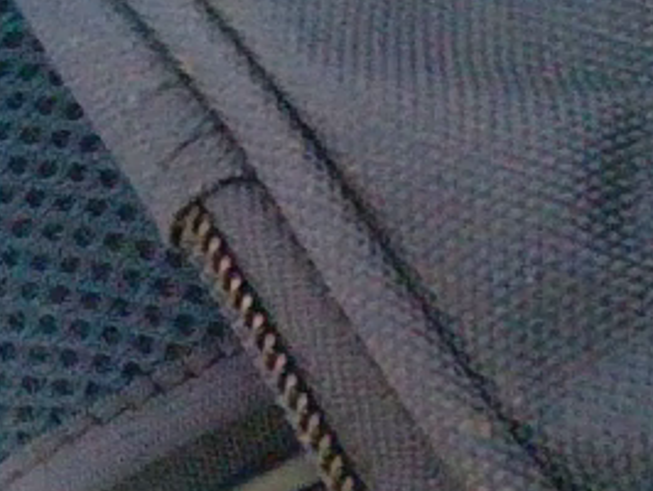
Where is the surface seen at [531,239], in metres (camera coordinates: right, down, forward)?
(0.015, 0.000, 0.072)

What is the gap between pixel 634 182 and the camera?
0.241 feet

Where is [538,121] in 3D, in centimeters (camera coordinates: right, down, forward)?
(1.7, -1.0, 7.6)

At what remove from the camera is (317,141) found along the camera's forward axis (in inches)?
3.10

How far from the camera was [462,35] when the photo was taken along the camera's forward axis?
0.082 meters

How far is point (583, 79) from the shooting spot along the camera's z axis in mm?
78

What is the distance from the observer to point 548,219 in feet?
0.236

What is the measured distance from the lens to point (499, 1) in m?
0.084

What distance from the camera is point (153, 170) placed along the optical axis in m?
0.082

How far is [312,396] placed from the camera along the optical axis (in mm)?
75

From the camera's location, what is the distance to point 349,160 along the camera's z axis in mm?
76

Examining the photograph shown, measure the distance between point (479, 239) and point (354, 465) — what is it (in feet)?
0.066

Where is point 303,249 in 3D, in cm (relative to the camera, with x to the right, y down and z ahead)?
(-0.2, 0.0, 7.7)
